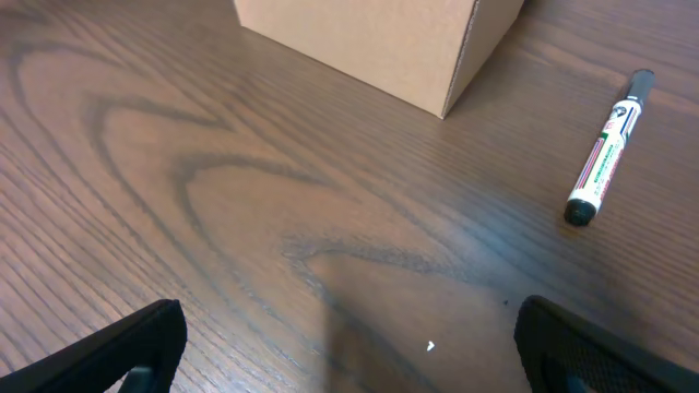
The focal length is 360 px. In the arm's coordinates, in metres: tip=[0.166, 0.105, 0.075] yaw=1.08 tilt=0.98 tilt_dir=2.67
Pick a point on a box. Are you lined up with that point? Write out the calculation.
Box: at (413, 45)
Going straight down, the gripper lands at: (352, 362)
Error right in the image ≈ 0.038 m
Error up in the image ≈ 0.165 m
Image right, in the arm's axes = (cos(yaw), sin(yaw)) = (cos(1.08), sin(1.08)) = (0.471, 0.882)
Image up, in the arm's axes = (-sin(yaw), cos(yaw)) = (-0.882, 0.471)
Move = error right × image right + error up × image up = 0.038 × (0.471, 0.882) + 0.165 × (-0.882, 0.471) = (-0.128, 0.111) m
Target = tip + move = (0.166, 0.105) + (-0.128, 0.111) = (0.038, 0.216) m
Length of the move = √((-0.128)² + 0.111²) = 0.169 m
Lined up (within 0.02 m)? 0.169 ≥ 0.02, so no
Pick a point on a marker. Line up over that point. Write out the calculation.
Marker: at (585, 197)
Going straight down, the gripper lands at: (352, 362)
Error right in the image ≈ 0.128 m
Error up in the image ≈ 0.080 m
Image right, in the arm's axes = (cos(yaw), sin(yaw)) = (cos(1.08), sin(1.08)) = (0.471, 0.882)
Image up, in the arm's axes = (-sin(yaw), cos(yaw)) = (-0.882, 0.471)
Move = error right × image right + error up × image up = 0.128 × (0.471, 0.882) + 0.080 × (-0.882, 0.471) = (-0.010, 0.151) m
Target = tip + move = (0.166, 0.105) + (-0.010, 0.151) = (0.156, 0.256) m
Length of the move = √((-0.010)² + 0.151²) = 0.151 m
Lined up to begin with (within 0.02 m)? 0.151 ≥ 0.02, so no
